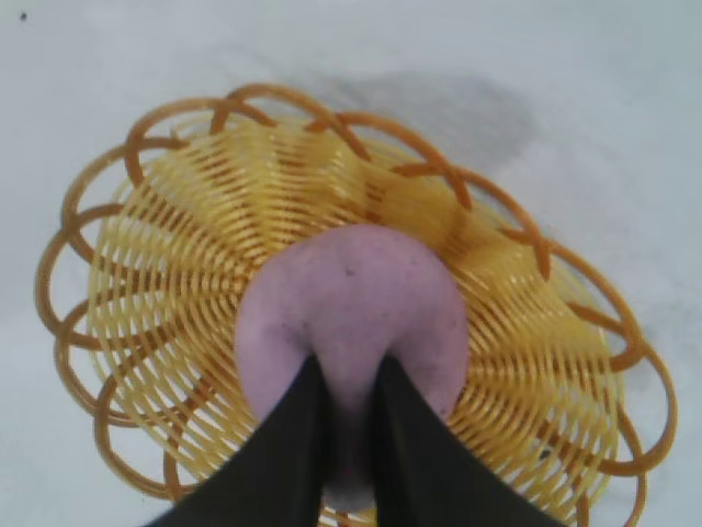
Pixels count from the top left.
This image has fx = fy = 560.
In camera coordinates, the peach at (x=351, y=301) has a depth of 4.6 inches.
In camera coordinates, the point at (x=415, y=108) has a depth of 6.8 inches.
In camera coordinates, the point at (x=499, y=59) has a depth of 6.5 inches.
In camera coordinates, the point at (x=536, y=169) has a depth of 6.5 inches.
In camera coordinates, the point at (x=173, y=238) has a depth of 6.7 inches.
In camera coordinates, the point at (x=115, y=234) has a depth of 6.5 inches.
